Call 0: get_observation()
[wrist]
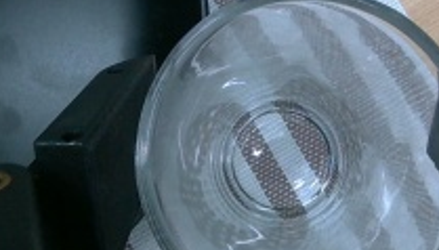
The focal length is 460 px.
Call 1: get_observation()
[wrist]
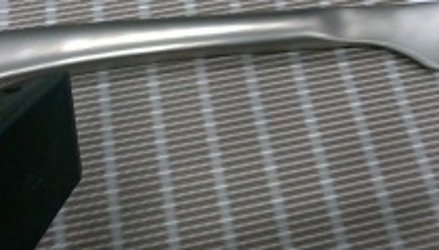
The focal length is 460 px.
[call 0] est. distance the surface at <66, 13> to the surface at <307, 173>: 12.2 centimetres
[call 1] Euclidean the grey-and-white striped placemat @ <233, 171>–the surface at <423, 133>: 5.0 centimetres
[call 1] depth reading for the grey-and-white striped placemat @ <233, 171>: 11.5 centimetres
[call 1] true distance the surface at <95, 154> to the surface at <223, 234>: 3.7 centimetres
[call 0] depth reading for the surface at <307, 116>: 17.7 centimetres
